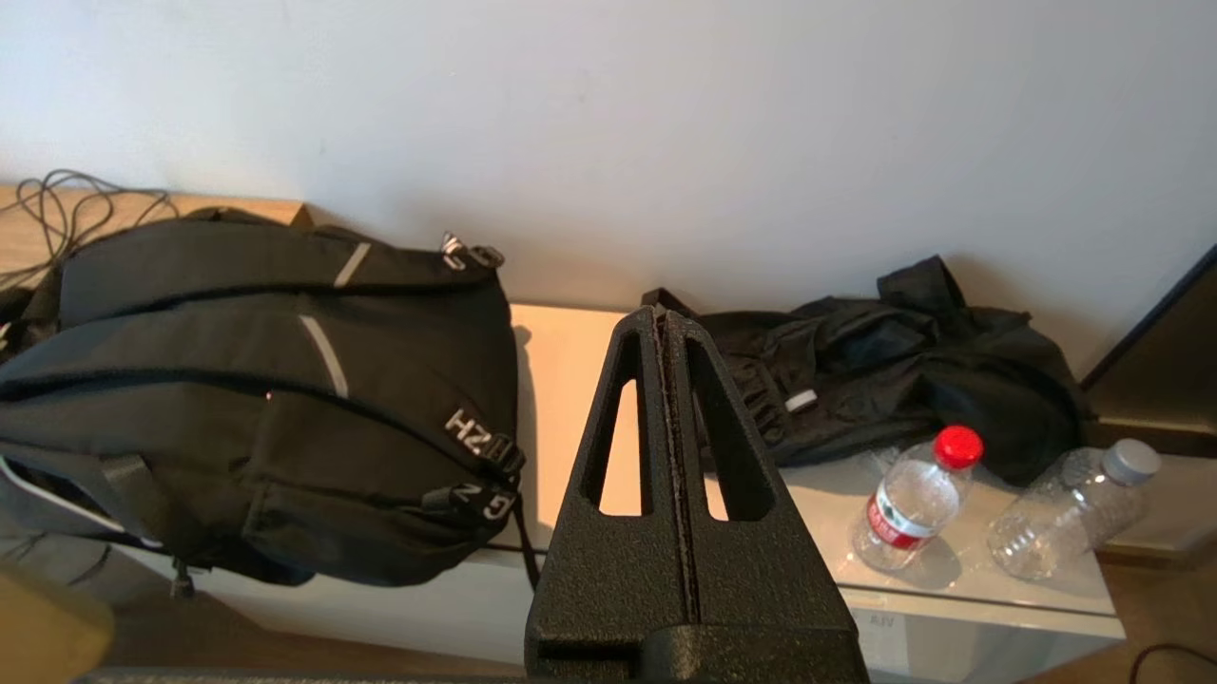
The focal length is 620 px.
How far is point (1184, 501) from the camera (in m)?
1.035
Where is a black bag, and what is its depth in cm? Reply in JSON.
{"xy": [260, 402], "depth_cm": 47.8}
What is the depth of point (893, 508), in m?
0.544
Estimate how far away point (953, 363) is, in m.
0.613
